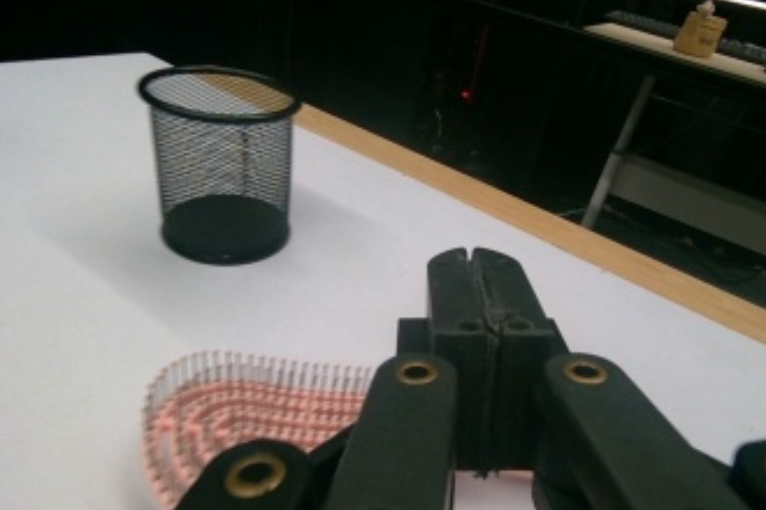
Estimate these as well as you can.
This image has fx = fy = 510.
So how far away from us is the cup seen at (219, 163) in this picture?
Depth: 28.1 cm.
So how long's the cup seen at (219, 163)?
Approximately 12.5 cm.
